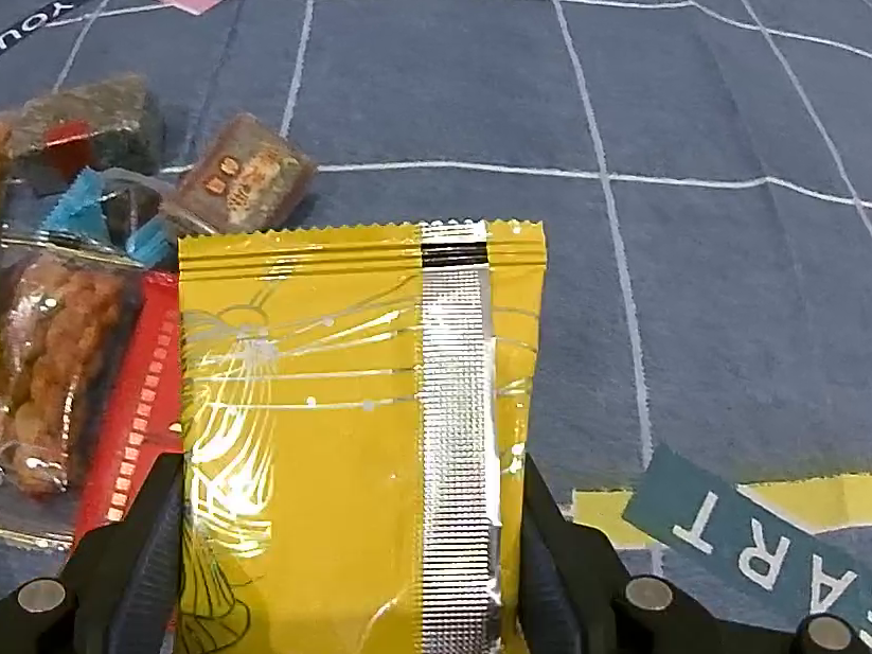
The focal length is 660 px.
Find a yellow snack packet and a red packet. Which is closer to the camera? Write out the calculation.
Yellow snack packet: pixel (355, 367), depth ≈ 10.7 cm
Red packet: pixel (143, 410), depth ≈ 17.8 cm
Compare the depths: 10.7 < 17.8
Answer: yellow snack packet
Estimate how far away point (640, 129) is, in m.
0.243
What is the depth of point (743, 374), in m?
0.182
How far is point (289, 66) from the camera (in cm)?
28.1
